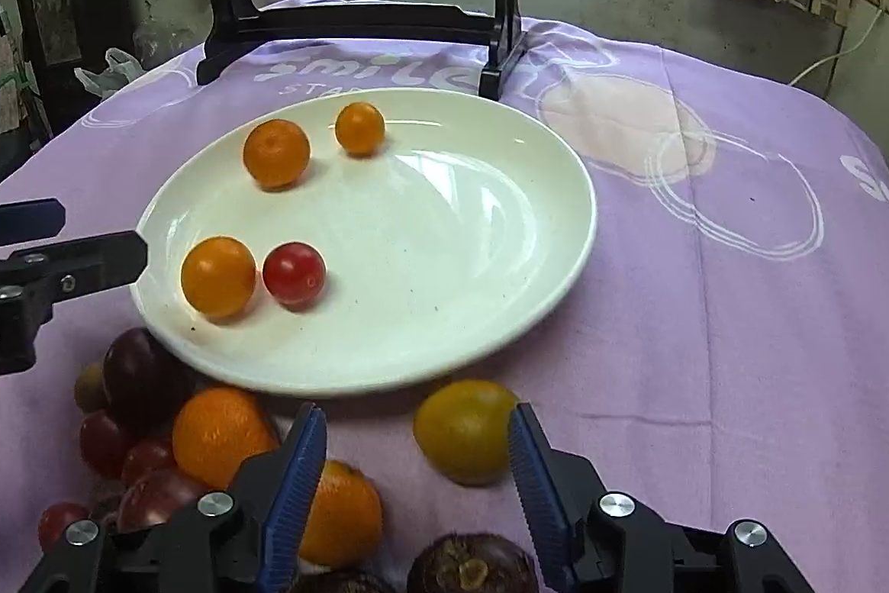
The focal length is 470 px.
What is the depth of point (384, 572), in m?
0.146
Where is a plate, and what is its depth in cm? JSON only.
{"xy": [452, 240], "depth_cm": 24.9}
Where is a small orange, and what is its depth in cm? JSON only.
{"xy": [341, 536], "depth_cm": 12.9}
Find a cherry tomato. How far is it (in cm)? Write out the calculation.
Pixel: (294, 270)
Edge pixels: (273, 295), (317, 251)
Span in pixels = sqrt((317 - 273)^2 + (295 - 251)^2) = 62 px
Actual span: about 2.9 cm
Distance from the camera = focal length * actual span / span in pixels = 470 * 2.9 / 62 = 22.0 cm
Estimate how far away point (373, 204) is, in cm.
27.4
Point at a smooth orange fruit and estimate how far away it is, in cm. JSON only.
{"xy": [278, 146], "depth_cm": 27.9}
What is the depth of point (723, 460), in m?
0.160
